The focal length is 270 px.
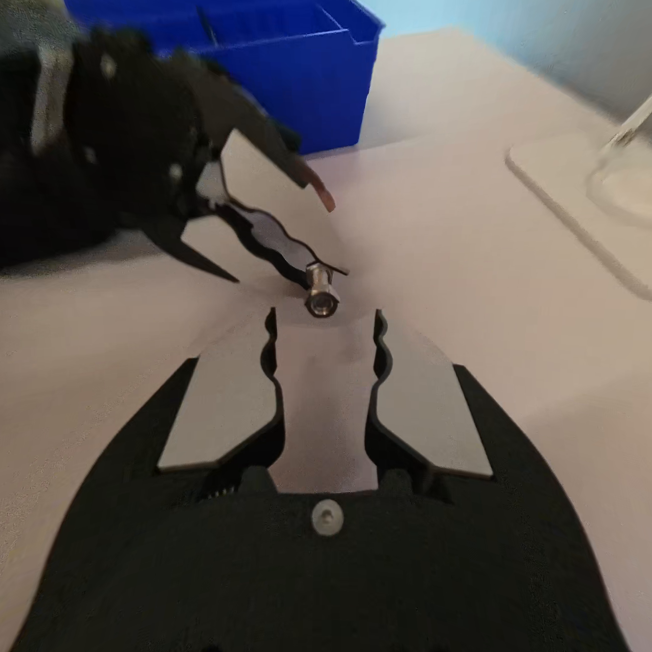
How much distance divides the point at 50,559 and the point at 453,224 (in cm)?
30.7

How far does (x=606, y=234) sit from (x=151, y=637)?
376 mm

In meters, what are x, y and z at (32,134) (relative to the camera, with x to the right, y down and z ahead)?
(-0.105, -0.068, 0.097)

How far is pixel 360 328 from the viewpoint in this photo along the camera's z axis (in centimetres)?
20.9

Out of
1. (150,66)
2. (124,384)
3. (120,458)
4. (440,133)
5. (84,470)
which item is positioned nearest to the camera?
(120,458)

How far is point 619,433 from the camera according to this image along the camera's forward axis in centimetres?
17.6

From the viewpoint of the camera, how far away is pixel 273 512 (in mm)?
49

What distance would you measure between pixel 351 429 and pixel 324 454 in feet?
0.074

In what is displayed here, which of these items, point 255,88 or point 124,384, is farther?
point 255,88

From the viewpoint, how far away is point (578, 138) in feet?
1.065

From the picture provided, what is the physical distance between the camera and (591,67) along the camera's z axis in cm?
37.0

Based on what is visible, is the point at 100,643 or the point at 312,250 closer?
the point at 100,643

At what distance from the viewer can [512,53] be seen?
452 mm

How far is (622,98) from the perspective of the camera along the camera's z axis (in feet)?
1.152

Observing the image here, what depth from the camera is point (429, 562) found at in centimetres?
4.3

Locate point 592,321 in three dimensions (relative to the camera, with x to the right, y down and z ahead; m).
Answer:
(0.208, -0.004, 0.214)

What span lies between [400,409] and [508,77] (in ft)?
1.865

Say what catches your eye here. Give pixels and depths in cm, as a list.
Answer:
- blue bin (300, 88): 25.3 cm
